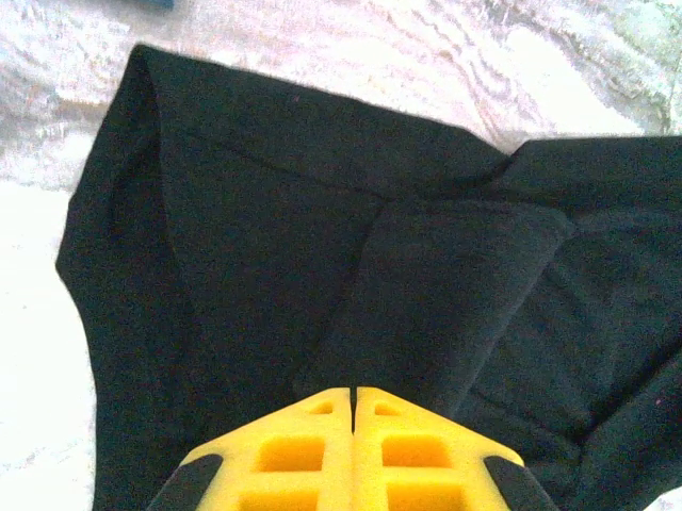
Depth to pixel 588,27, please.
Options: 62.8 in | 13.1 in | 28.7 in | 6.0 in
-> 13.1 in
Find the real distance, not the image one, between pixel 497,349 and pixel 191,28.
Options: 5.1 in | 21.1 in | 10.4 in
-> 10.4 in
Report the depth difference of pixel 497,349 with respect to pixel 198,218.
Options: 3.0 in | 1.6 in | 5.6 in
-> 1.6 in
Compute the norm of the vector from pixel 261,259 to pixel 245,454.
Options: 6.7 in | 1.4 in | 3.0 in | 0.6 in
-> 6.7 in
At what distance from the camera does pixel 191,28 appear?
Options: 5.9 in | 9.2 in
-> 9.2 in
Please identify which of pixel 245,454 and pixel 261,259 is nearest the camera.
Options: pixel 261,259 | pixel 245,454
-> pixel 245,454
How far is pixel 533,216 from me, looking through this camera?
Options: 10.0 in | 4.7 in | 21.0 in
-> 10.0 in
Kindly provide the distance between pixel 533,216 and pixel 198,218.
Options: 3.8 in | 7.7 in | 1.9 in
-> 7.7 in
